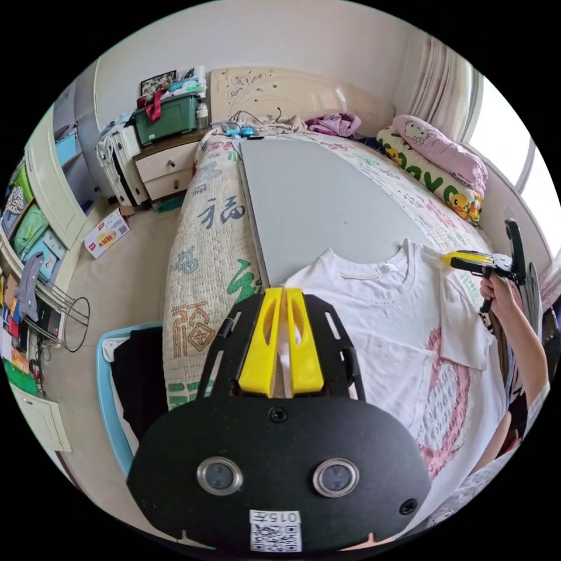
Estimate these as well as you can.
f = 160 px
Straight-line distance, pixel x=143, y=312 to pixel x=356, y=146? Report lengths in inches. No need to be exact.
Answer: It's about 73 inches.
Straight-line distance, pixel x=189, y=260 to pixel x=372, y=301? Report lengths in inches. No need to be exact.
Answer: It's about 13 inches.
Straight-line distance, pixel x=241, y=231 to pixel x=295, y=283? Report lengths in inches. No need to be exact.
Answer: It's about 7 inches.
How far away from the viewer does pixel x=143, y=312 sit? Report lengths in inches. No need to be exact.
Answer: It's 28 inches away.
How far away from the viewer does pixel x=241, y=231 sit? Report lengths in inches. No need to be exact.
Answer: Around 13 inches.
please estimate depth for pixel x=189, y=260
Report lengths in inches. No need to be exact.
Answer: I'd estimate 11 inches.
